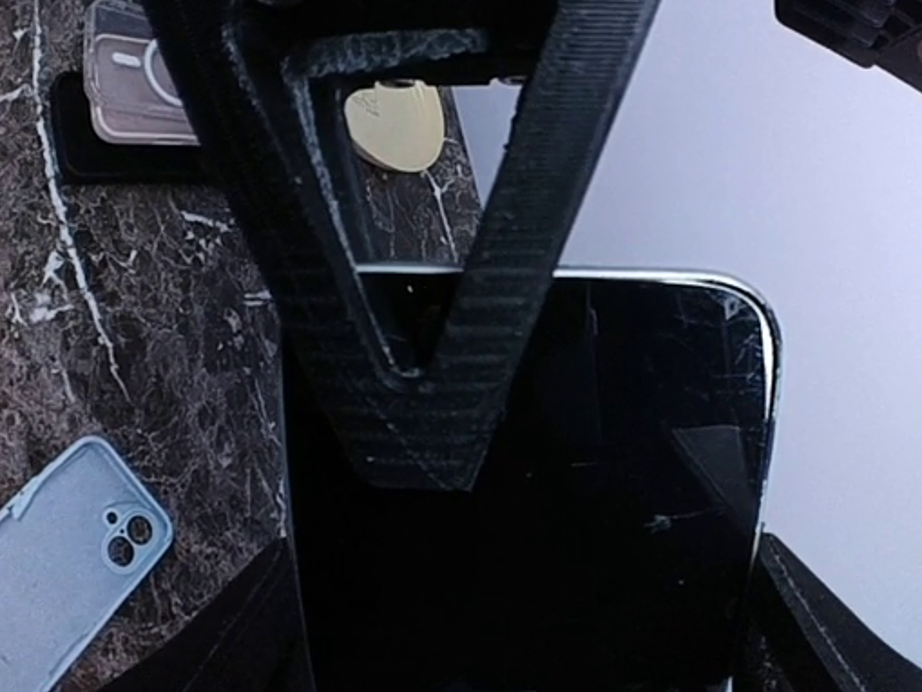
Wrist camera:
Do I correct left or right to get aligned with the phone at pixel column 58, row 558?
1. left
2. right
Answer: 1.
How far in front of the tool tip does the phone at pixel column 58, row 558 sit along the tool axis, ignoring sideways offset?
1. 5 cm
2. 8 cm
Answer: 2.
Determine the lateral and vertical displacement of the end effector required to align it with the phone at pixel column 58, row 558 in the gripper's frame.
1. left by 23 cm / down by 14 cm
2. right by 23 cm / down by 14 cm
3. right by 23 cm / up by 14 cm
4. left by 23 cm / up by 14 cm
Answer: 1.
